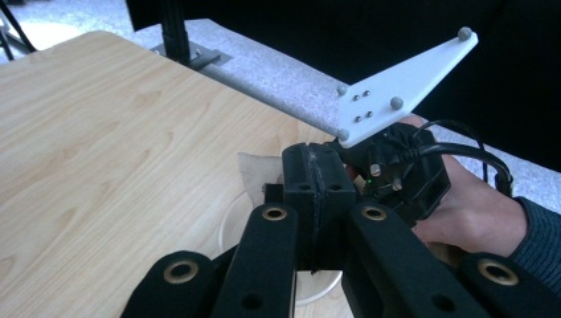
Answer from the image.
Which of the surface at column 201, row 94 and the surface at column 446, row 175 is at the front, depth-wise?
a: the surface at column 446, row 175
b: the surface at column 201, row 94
a
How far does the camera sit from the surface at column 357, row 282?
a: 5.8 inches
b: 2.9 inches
b
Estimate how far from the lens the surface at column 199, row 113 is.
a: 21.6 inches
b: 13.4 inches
b
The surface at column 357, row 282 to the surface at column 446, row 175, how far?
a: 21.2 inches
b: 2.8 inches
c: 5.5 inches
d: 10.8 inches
c
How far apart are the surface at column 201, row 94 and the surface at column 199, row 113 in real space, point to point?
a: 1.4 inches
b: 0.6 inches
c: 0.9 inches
a
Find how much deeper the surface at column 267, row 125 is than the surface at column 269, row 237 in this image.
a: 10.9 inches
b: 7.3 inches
a
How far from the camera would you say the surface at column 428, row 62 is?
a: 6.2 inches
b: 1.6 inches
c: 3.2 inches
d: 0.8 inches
a
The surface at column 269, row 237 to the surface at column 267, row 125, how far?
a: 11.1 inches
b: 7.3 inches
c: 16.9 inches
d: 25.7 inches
a
